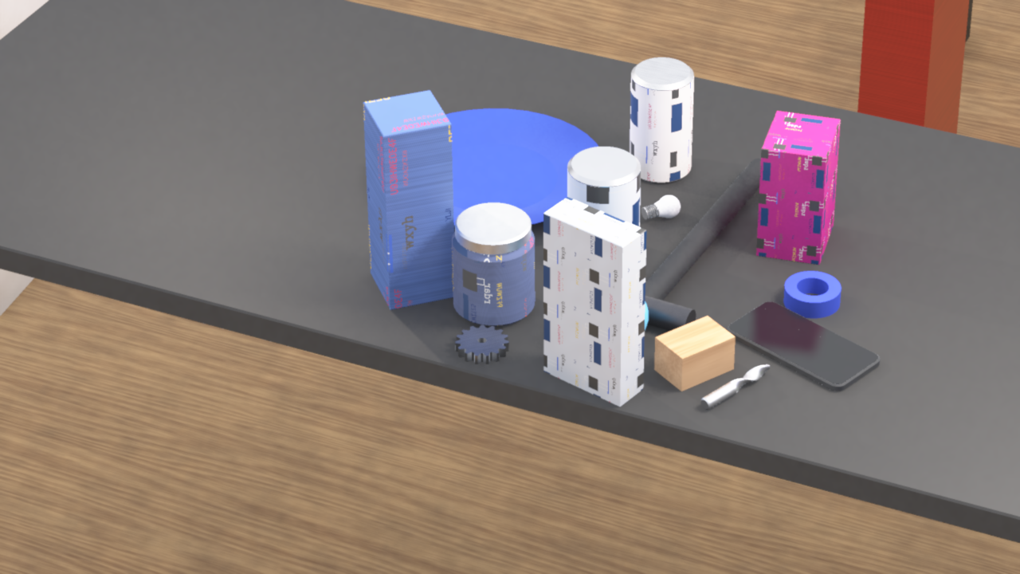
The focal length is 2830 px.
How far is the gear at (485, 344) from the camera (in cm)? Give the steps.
True size ≈ 5.2 cm
Edges: (455, 344), (508, 344)
Size in the image = 508 - 455 = 53 px
Distance from the camera = focal length × true size / size in the image = 2830 × 5.2 / 53 = 277.7 cm
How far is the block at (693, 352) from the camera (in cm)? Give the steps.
True size ≈ 8.2 cm
Edges: (655, 369), (733, 336)
Size in the image = √((733 - 655)² + (369 - 336)²) = 85 px
Distance from the camera = focal length × true size / size in the image = 2830 × 8.2 / 85 = 273.0 cm
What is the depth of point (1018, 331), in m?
2.790
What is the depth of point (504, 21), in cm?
472.1
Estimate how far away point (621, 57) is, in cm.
461.6
